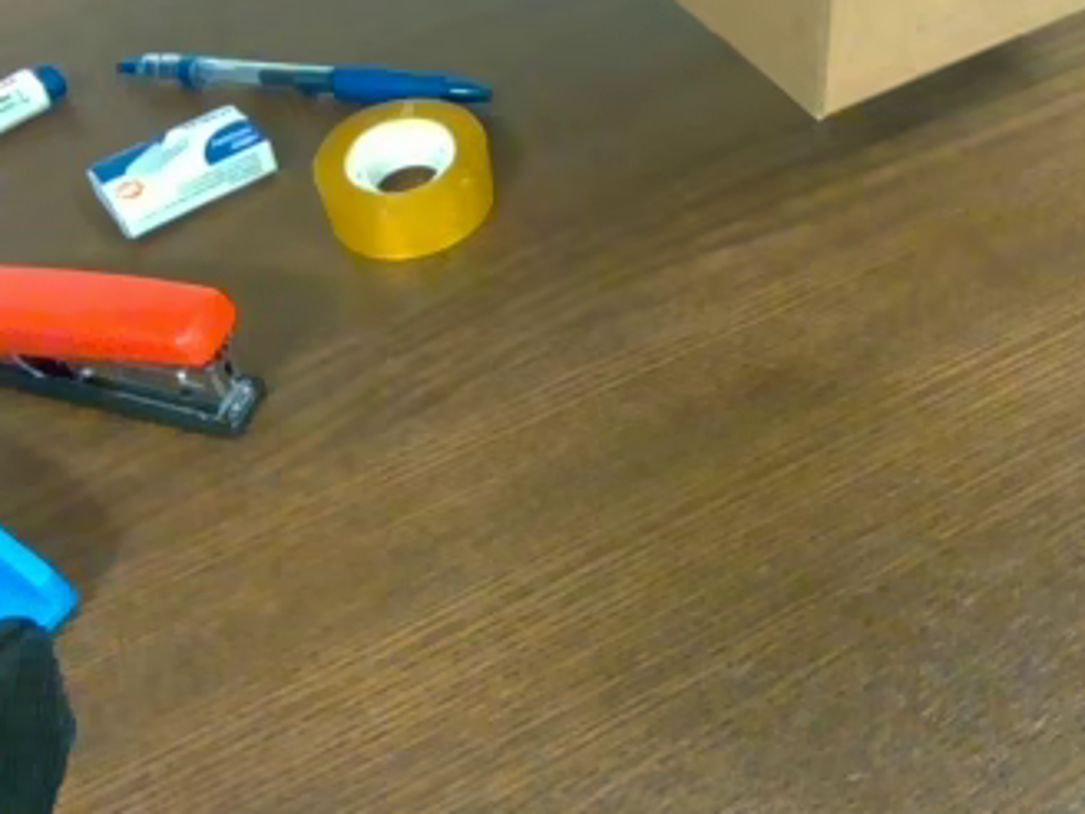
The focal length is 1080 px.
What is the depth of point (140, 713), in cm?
23.4
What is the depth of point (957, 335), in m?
0.292
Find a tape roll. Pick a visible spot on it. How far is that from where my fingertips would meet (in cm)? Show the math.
Where the fingertips would meet: at (589, 670), depth: about 9.5 cm
Tape roll: at (395, 143), depth: about 33.6 cm
Ahead = object depth - fingertip depth = 33.6 - 9.5 = 24.1 cm
Right of the fingertips: about -6.3 cm
Down from the fingertips: about -7.9 cm
Distance = sqrt(ahead^2 + right^2 + down^2) = sqrt(24.1^2 + (-6.3)^2 + (-7.9)^2) = 26.1 cm
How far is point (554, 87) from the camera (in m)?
0.380
